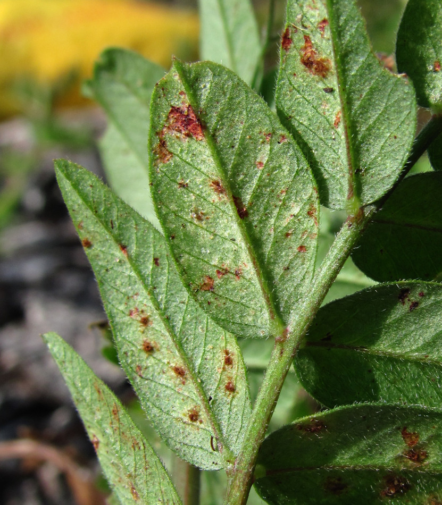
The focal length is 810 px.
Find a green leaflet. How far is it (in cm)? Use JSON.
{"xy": [160, 328], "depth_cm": 5.4}
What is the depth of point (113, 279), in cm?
5.5
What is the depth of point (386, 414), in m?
0.049
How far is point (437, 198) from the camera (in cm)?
5.3
